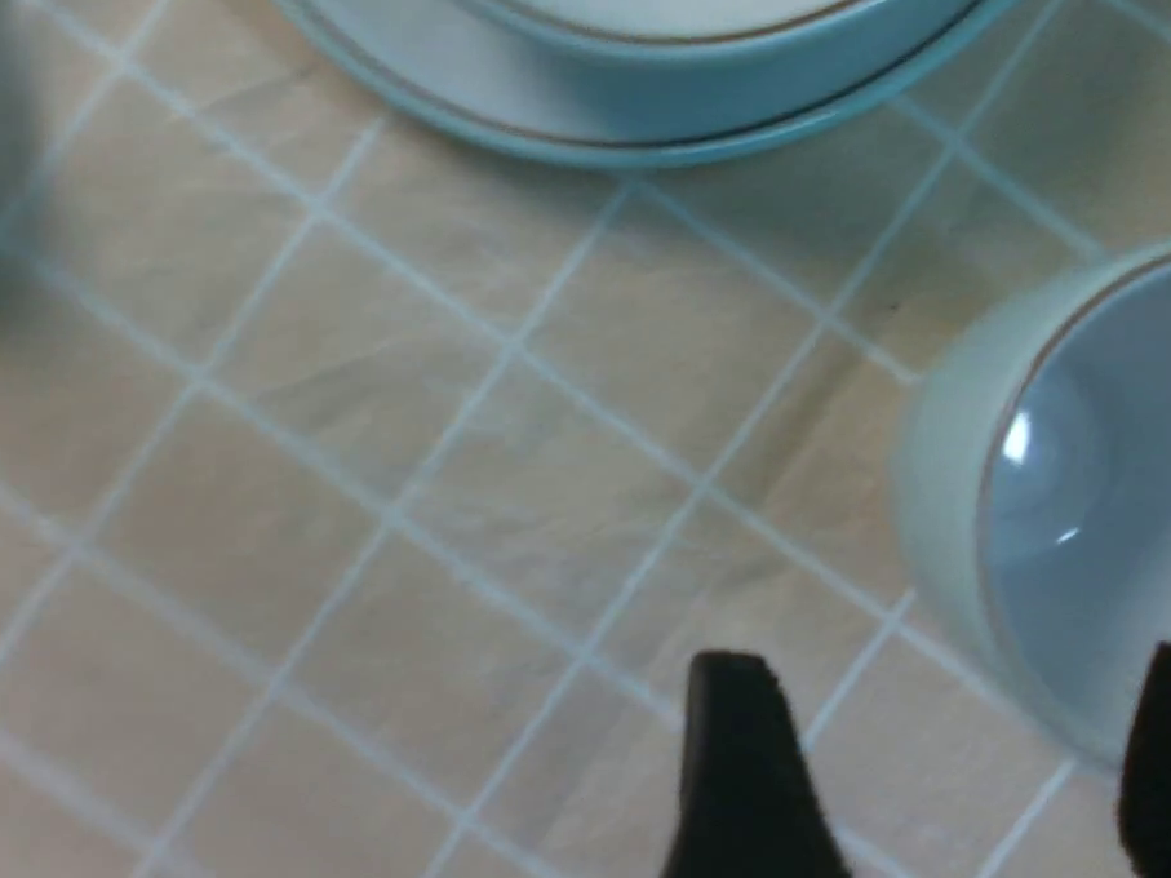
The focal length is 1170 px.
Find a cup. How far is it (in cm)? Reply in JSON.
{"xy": [1116, 449], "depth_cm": 23.1}
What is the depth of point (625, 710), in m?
0.234
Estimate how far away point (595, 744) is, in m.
0.235
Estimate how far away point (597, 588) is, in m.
0.233
